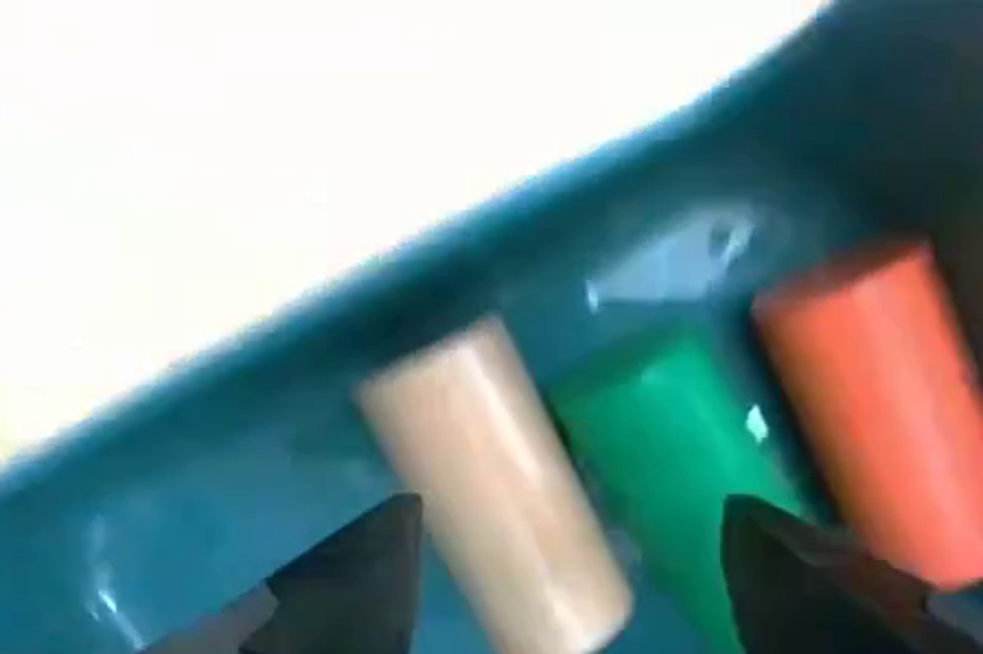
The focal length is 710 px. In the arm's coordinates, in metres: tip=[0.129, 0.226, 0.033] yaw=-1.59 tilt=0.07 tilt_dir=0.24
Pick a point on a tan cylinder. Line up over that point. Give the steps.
Tan cylinder: at (449, 405)
Where the gripper would land: (566, 459)
Offset right in the image ≈ -0.021 m
Offset up in the image ≈ 0.013 m
Image right, in the arm's axes = (cos(yaw), sin(yaw)) = (cos(-1.59), sin(-1.59)) = (-0.019, -1.000)
Image up, in the arm's axes = (-sin(yaw), cos(yaw)) = (1.000, -0.019)
Move = offset right × image right + offset up × image up = -0.021 × (-0.019, -1.000) + 0.013 × (1.000, -0.019) = (0.013, 0.021) m
Goal = tip + move = (0.129, 0.226) + (0.013, 0.021) = (0.142, 0.247) m
Length of the move = √(0.013² + 0.021²) = 0.025 m
Lined up to begin with (within 0.02 m)? 0.025 ≥ 0.02, so no
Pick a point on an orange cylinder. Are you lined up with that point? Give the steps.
Orange cylinder: at (859, 329)
Where the gripper would land: (566, 459)
Offset right in the image ≈ 0.054 m
Offset up in the image ≈ 0.024 m
Image right, in the arm's axes = (cos(yaw), sin(yaw)) = (cos(-1.59), sin(-1.59)) = (-0.019, -1.000)
Image up, in the arm's axes = (-sin(yaw), cos(yaw)) = (1.000, -0.019)
Move = offset right × image right + offset up × image up = 0.054 × (-0.019, -1.000) + 0.024 × (1.000, -0.019) = (0.023, -0.054) m
Goal = tip + move = (0.129, 0.226) + (0.023, -0.054) = (0.152, 0.172) m
Length of the move = √(0.023² + (-0.054)²) = 0.059 m
Lined up (within 0.02 m)? 0.059 ≥ 0.02, so no
